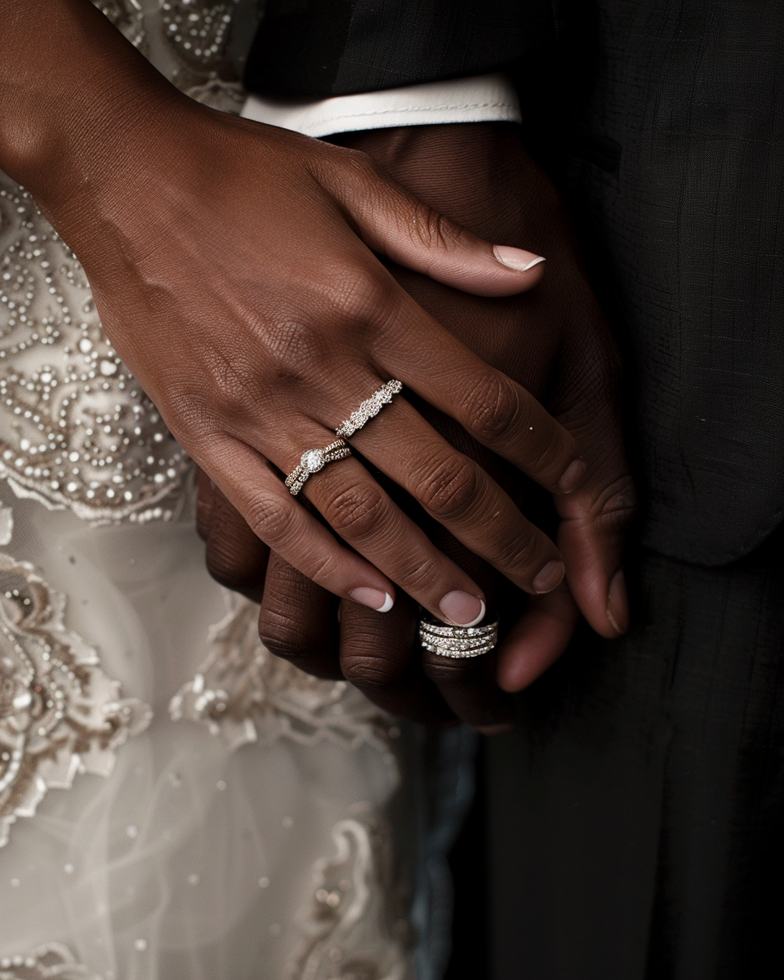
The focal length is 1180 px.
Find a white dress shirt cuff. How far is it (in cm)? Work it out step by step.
Position in the image: (393, 106)
Opposite edges: (244, 118), (516, 98)
Size in pixels = √((516 − 244)² + (118 − 98)²) = 273 px
True size ≈ 7.8 cm
Distance from the camera = focal length × true size ÷ size in pixels = 1180 × 7.8 ÷ 273 = 33.7 cm
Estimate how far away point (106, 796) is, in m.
0.40
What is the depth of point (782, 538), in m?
0.34
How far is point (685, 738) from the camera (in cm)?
36.6
